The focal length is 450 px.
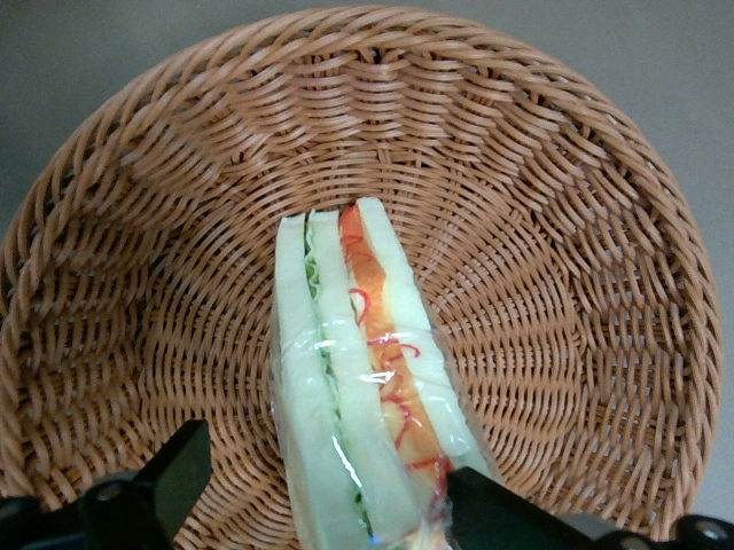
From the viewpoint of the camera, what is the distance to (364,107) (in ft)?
0.618

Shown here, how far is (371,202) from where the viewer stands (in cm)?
19.6

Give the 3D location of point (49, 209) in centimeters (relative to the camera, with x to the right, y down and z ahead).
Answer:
(-11.4, -2.6, 15.7)

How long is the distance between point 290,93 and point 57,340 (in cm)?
13.2

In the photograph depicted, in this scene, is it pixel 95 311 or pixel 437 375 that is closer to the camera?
pixel 437 375

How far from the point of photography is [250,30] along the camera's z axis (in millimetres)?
156

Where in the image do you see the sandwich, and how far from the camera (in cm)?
[354,390], 13.5 cm

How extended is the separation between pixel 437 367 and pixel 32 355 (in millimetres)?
148

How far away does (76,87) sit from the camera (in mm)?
205

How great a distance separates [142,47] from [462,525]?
9.16 inches

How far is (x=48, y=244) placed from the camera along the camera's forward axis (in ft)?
0.506

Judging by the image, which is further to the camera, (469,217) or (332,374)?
(469,217)

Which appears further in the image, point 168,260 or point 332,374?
point 168,260

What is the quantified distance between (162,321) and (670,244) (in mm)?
222

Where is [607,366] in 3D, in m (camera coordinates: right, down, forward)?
(0.116, 0.042, 0.217)

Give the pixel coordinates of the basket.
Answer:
[549,207]

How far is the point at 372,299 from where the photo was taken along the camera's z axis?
0.510ft

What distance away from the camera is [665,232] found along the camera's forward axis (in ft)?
0.596

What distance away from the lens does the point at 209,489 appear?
21.1 cm
